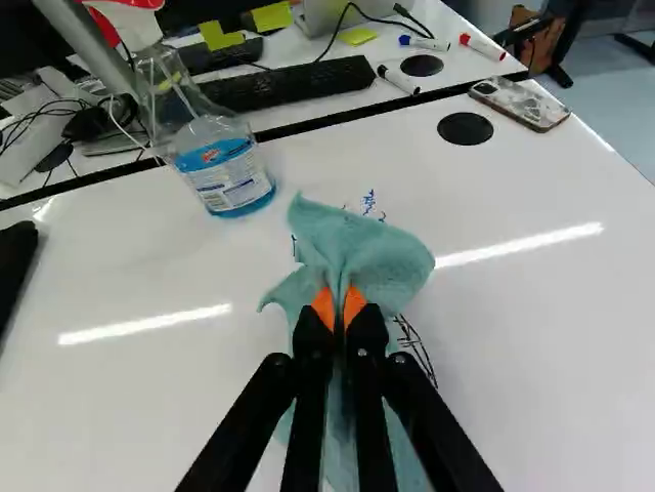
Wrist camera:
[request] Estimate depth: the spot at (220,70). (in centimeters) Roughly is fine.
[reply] approximately 61 cm
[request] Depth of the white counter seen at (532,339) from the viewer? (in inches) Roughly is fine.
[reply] approximately 10 in
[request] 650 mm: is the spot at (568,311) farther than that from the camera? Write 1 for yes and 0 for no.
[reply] 0
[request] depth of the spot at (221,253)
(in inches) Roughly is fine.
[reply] approximately 14 in
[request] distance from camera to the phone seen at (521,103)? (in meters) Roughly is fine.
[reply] approximately 0.42 m
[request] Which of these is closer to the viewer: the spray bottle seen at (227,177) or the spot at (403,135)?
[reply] the spray bottle seen at (227,177)
